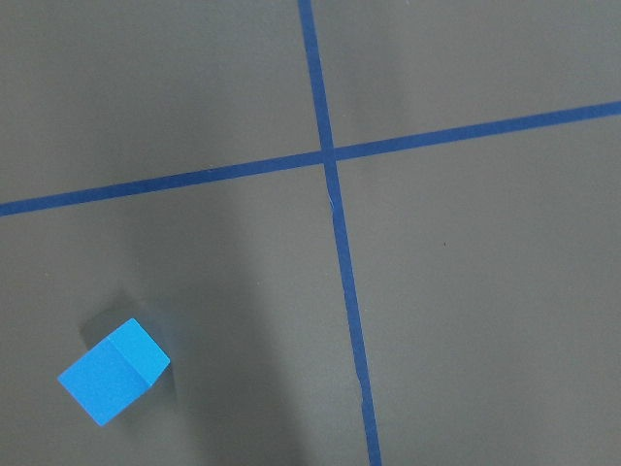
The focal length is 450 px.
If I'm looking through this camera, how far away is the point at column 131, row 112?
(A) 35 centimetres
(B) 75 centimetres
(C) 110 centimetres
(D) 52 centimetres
A

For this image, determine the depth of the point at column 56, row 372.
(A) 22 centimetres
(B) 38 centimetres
B

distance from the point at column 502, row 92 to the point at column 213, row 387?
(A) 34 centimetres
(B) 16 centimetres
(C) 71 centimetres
A

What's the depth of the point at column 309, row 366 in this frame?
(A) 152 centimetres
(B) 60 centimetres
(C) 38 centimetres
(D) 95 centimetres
C

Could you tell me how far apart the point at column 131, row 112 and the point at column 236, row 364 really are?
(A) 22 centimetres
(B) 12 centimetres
A

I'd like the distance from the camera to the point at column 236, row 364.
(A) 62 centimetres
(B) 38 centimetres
B

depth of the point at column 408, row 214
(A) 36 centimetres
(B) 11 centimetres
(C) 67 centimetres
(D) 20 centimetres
A

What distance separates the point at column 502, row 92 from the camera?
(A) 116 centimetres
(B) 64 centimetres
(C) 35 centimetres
C

